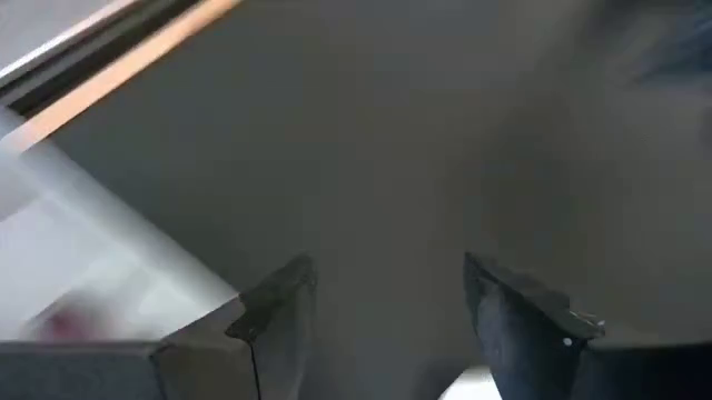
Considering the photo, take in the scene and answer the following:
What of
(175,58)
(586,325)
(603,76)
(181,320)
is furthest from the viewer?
(603,76)

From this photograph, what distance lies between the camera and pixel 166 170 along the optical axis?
0.775ft

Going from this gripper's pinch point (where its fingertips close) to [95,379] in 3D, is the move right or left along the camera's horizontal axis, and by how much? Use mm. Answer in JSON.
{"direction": "left", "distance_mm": 37}

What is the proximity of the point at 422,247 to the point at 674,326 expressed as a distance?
0.23m

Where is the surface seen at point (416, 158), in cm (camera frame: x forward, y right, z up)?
(28.7, 4.6, 3.6)

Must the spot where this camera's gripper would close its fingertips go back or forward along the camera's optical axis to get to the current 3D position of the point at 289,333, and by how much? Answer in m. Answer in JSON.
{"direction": "back", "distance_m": 0.031}

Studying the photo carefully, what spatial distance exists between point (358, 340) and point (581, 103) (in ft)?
1.02

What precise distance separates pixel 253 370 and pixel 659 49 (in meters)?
0.53

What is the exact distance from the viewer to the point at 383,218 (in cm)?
26.4

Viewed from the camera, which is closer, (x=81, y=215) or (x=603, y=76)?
(x=81, y=215)

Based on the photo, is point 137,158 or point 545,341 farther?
point 137,158

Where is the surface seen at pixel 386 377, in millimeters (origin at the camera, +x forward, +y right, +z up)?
(232, 18, -112)

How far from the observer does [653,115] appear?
1.214 ft

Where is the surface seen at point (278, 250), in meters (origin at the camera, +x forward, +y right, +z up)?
(0.239, -0.053, -0.031)

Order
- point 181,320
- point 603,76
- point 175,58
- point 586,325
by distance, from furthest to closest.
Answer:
point 603,76
point 175,58
point 181,320
point 586,325

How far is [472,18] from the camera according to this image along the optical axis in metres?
0.35

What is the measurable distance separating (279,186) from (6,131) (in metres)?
0.17

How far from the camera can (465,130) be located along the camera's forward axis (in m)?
0.31

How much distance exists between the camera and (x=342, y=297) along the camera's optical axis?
24.0cm

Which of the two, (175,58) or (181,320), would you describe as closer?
(181,320)

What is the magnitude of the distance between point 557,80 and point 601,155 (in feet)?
0.28

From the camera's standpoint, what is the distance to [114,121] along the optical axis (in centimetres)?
23.7

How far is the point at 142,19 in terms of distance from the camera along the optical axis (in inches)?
10.29

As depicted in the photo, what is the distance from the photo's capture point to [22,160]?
0.22m

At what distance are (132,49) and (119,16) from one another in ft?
0.08

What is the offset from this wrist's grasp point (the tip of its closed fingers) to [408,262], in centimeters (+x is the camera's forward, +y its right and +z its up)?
(14.9, 2.5, -2.4)

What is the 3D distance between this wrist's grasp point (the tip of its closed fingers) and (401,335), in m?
0.15
